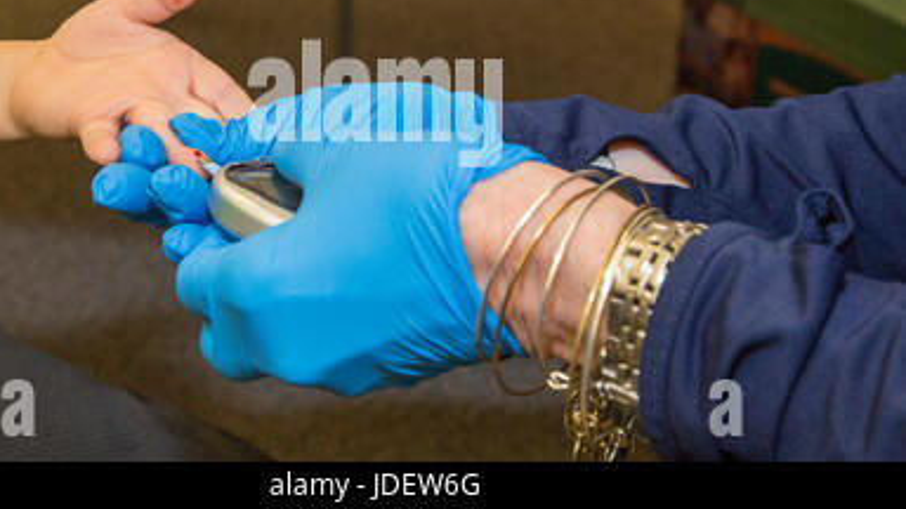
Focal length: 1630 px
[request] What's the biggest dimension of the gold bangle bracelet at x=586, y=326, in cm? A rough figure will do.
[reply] It comes to about 8 centimeters.
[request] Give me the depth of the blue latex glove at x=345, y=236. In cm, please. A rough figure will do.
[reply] About 59 centimeters from the camera.
